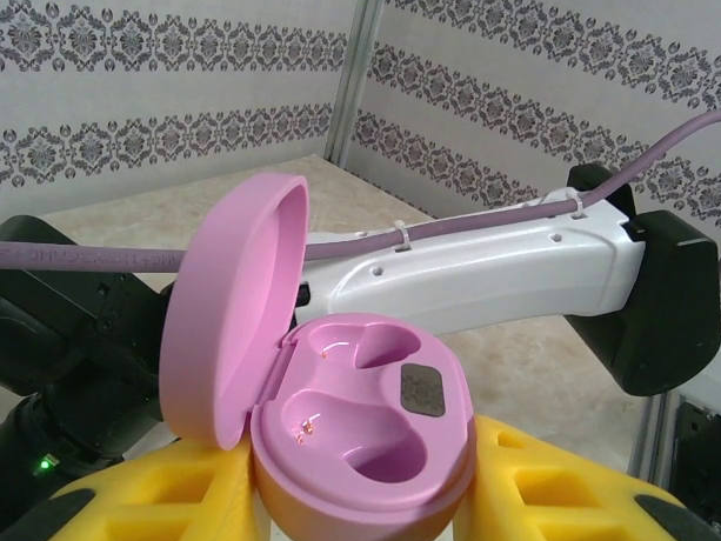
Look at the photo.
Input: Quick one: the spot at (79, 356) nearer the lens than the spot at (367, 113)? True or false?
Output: True.
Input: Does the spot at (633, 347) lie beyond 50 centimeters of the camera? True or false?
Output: False.
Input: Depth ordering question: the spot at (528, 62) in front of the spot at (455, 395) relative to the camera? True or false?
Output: False.
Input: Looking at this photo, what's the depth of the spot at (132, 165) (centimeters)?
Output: 66.0 centimeters.
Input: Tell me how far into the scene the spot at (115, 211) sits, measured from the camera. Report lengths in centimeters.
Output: 62.2 centimeters.
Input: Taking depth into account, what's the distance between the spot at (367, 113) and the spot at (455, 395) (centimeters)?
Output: 93.9 centimeters.
